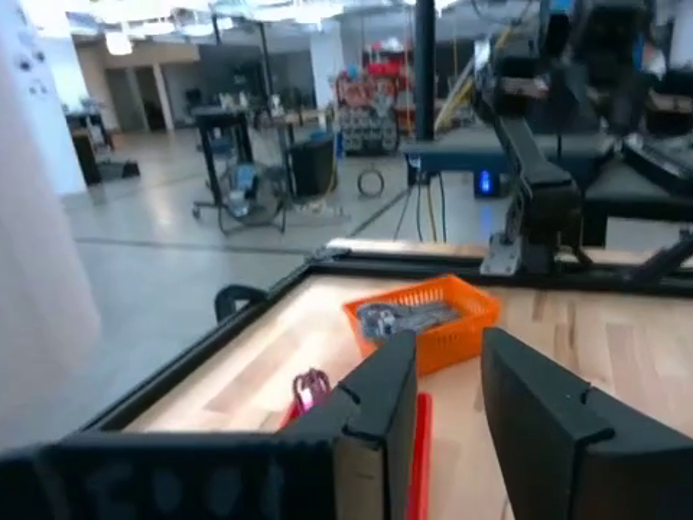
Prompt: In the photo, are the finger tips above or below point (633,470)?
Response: Above

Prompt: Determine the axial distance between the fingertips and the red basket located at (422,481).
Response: Around 13.8 centimetres

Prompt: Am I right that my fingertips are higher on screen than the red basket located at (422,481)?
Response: Yes

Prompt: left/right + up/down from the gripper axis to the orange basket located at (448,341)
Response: Right 3.4 centimetres, then down 19.0 centimetres

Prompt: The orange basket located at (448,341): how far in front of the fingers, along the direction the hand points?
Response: Around 33.9 centimetres

